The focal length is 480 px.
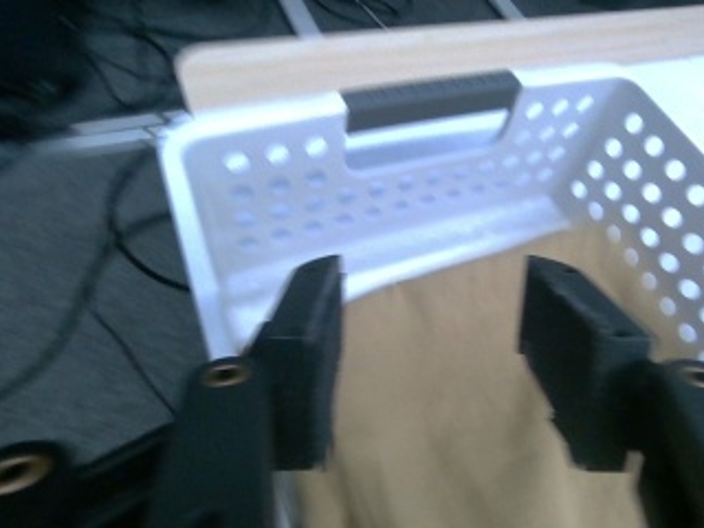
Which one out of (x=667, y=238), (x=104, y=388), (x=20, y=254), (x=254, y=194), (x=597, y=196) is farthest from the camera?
(x=20, y=254)

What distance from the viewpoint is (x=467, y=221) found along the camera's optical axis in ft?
0.84

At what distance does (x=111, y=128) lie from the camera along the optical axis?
115.3cm

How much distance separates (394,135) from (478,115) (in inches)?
1.50

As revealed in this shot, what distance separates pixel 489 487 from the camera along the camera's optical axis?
0.542 ft

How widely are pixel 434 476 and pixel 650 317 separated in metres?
0.14

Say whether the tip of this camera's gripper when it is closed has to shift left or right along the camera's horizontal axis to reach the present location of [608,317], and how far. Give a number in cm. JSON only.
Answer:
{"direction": "right", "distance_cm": 2.2}

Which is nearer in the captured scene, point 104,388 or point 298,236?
point 298,236

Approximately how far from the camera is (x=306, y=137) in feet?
0.58

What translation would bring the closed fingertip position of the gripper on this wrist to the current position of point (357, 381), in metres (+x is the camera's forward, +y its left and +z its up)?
(0.063, 0.017, -0.035)

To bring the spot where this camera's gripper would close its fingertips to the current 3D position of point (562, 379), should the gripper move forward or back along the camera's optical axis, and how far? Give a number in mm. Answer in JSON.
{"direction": "back", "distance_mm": 31}

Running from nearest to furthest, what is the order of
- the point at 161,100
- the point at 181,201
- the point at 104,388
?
the point at 181,201 → the point at 104,388 → the point at 161,100

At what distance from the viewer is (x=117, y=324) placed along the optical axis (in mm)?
929

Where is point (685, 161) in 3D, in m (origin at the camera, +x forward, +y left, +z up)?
(0.194, -0.144, 0.044)

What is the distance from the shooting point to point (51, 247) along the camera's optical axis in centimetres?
99.5

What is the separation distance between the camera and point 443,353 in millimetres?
193

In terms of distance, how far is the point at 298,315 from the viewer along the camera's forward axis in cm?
7.9

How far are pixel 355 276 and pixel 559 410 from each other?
157 mm

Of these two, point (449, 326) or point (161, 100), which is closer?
point (449, 326)

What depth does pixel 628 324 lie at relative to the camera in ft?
0.23

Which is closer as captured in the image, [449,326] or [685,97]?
[449,326]

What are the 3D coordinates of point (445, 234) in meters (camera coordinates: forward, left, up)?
(0.250, -0.050, 0.016)

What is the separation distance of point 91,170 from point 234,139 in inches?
42.67

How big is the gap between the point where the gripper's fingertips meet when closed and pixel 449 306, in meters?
0.10

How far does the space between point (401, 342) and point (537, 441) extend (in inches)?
2.53

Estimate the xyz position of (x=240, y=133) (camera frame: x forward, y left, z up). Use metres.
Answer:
(0.164, 0.037, 0.044)

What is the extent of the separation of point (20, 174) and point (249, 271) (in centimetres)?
108.9
